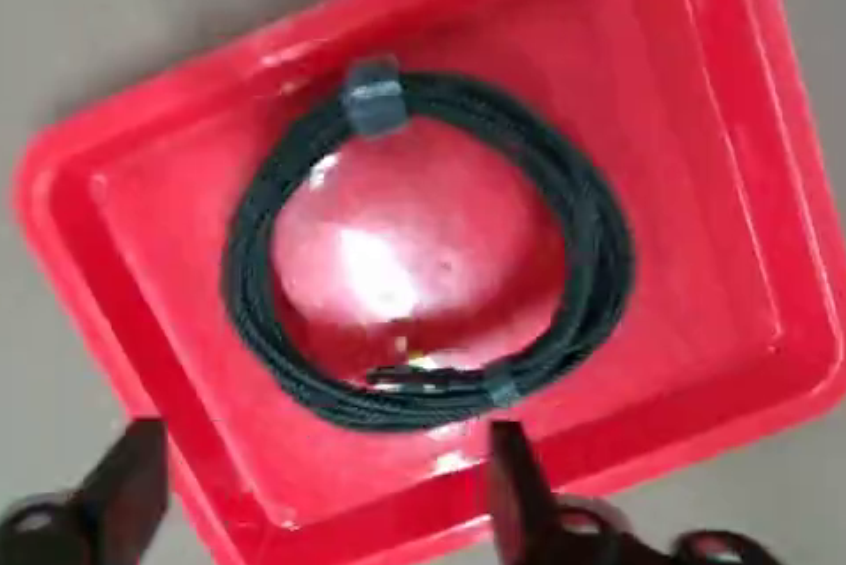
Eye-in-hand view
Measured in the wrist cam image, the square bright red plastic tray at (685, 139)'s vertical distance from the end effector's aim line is 0.067 m up.
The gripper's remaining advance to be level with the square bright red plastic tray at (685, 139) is 0.178 m.
